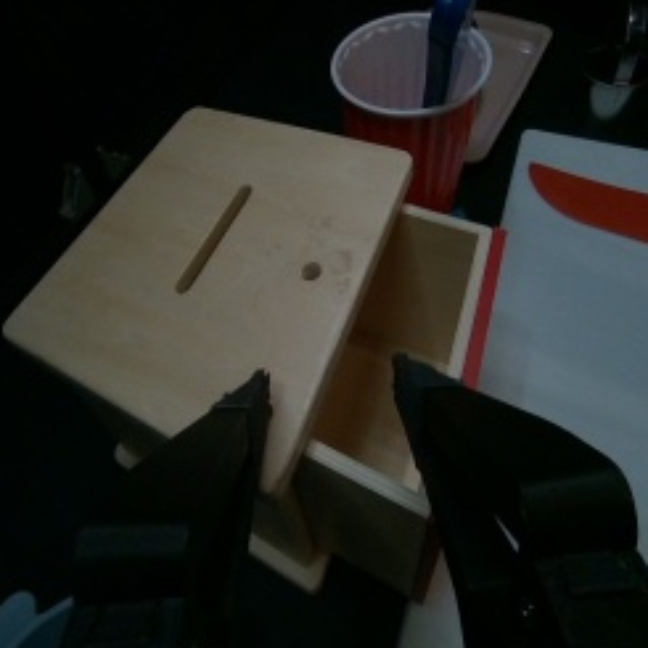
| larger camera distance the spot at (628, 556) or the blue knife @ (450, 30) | the blue knife @ (450, 30) |
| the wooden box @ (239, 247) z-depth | 18 centimeters |
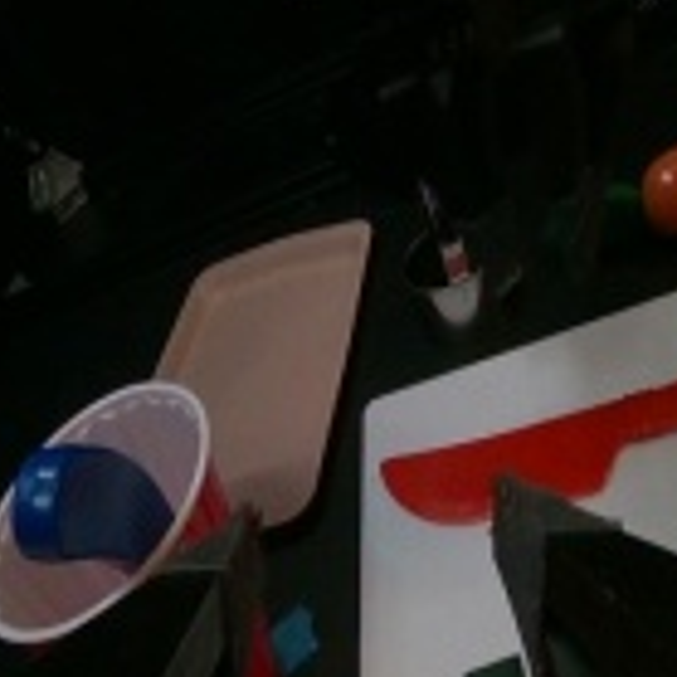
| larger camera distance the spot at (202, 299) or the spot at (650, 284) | the spot at (202, 299) |
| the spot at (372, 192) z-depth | 52 centimeters |
